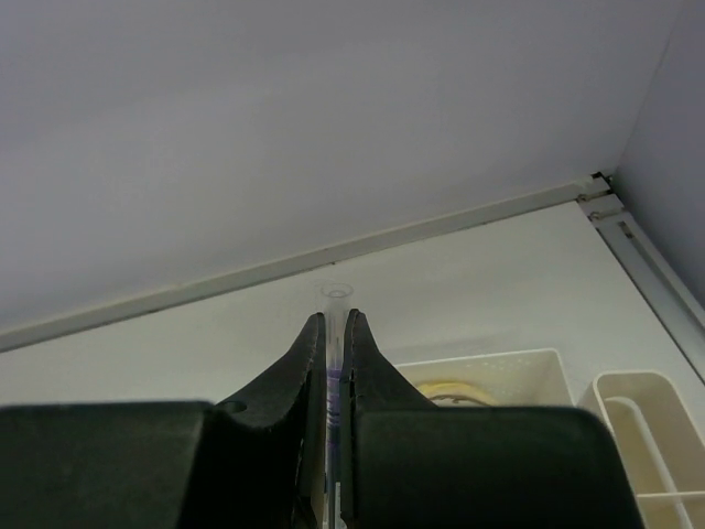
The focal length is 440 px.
For this image, determine the depth of the spot at pixel column 0, row 311. Use centimeters. Digits only.

52.4

For my depth test, please say which of the spot at pixel column 213, row 303 and the spot at pixel column 218, row 90 is the farther object.

spot at pixel column 213, row 303

how far between the spot at pixel column 213, row 303 and the spot at pixel column 318, row 45
Use centimeters. Digits only.

30.3

Can you tell me which is farther away, the spot at pixel column 318, row 45 or the spot at pixel column 600, row 388?

spot at pixel column 318, row 45

Kindly provide the distance between the spot at pixel column 0, row 311 and the spot at pixel column 600, row 388. Use centimeters. Digits only.

63.7

